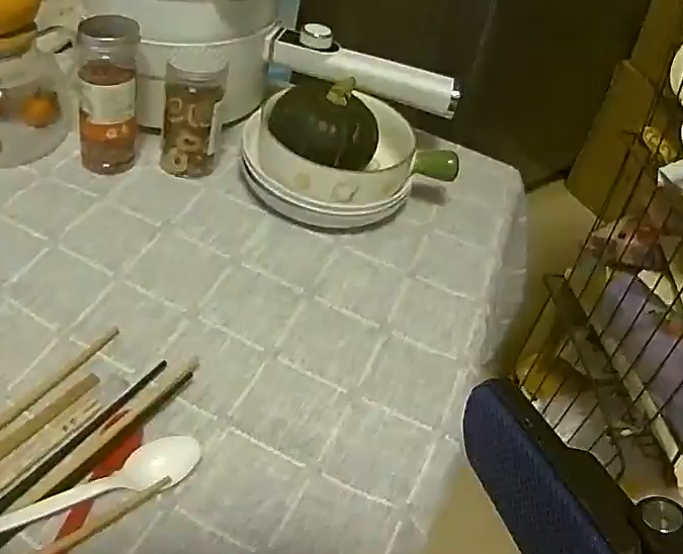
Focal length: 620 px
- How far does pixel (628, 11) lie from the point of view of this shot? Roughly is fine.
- 98 cm from the camera.
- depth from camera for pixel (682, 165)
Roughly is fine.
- Roughly 47 cm.
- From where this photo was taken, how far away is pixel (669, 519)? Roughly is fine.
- It's about 8 cm away.
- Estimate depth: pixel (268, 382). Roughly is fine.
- Depth: 45 cm.
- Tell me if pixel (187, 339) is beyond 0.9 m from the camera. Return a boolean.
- false
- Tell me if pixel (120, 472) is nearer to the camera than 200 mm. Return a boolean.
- false
